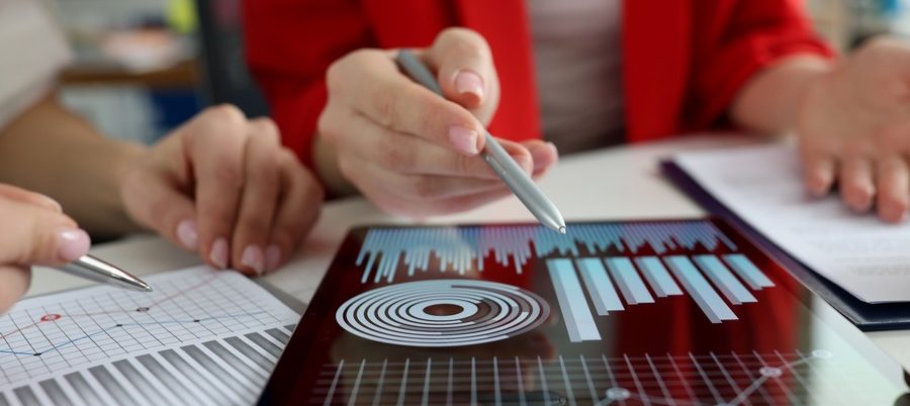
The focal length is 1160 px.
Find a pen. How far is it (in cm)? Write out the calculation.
Position in the image: (494, 155)
Edge pixels: (399, 52), (563, 233)
Span in pixels = √((563 - 399)² + (233 - 52)²) = 244 px
Real span ≈ 12.0 cm
Distance from the camera = focal length × real span / span in pixels = 1160 × 12.0 / 244 = 57.0 cm
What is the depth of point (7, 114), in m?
0.840
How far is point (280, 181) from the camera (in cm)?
67.9
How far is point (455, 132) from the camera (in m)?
0.576
